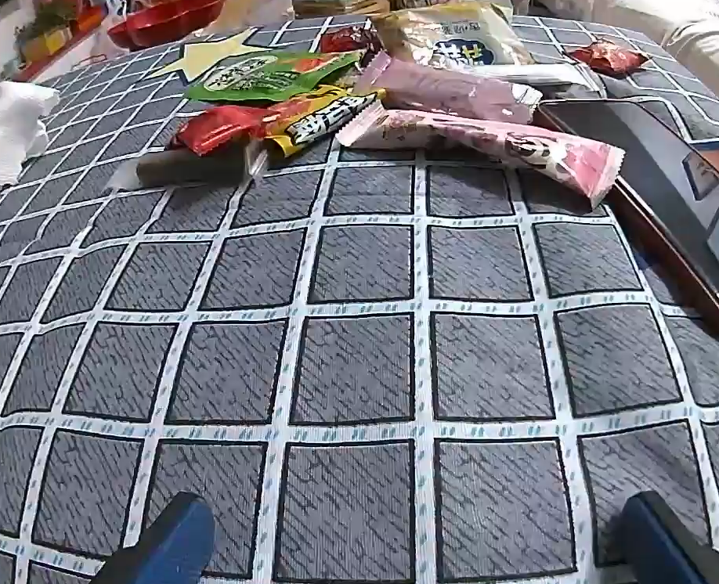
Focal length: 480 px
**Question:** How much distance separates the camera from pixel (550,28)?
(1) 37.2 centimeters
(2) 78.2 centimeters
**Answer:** 1

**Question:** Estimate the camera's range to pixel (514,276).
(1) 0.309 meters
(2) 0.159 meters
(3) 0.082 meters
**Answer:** 2

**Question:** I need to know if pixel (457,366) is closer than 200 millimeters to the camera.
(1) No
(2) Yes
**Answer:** 2

